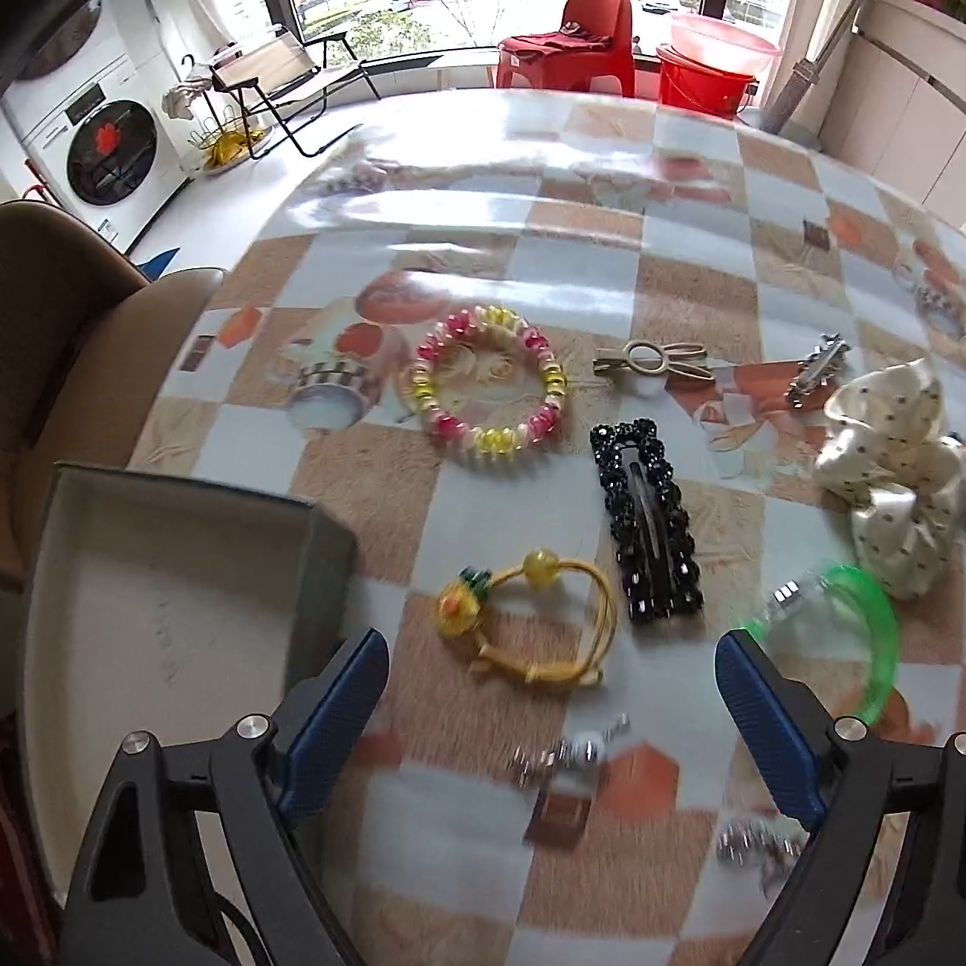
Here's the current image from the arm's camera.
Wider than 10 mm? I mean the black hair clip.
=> Yes.
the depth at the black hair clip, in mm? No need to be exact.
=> ~168 mm.
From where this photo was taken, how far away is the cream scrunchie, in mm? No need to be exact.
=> ~153 mm.
